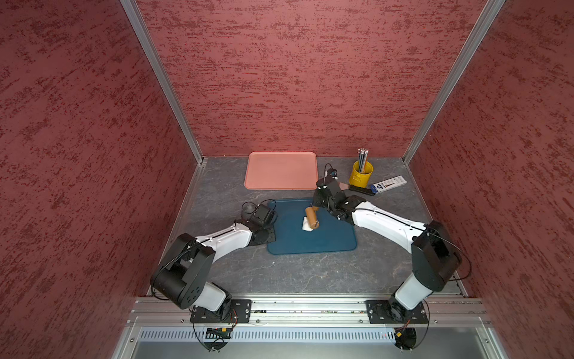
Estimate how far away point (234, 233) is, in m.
0.590
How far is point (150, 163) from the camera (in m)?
0.845
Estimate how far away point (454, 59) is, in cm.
86.0
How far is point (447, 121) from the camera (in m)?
0.954
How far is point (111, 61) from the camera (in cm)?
66.4
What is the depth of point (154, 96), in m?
0.870
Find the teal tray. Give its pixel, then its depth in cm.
(331, 234), 93.4 cm
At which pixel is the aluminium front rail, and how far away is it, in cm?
(451, 312), 77.0 cm
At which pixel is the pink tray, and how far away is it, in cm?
(265, 170), 118.1 cm
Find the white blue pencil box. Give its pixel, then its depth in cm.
(379, 186), 109.5 cm
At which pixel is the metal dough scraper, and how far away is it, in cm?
(354, 188), 108.5 cm
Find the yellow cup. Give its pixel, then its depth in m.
(357, 179), 1.042 m
